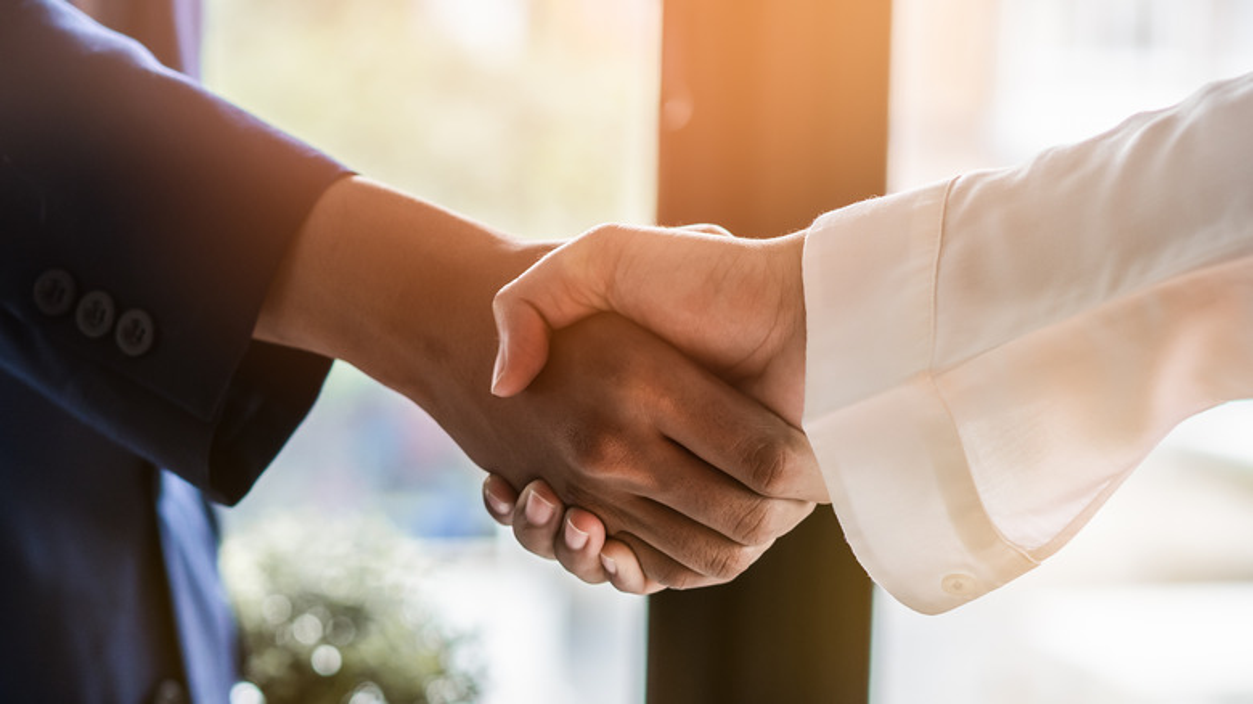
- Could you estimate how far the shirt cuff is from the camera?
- Approx. 0.372 m.
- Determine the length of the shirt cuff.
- Approx. 0.115 m.
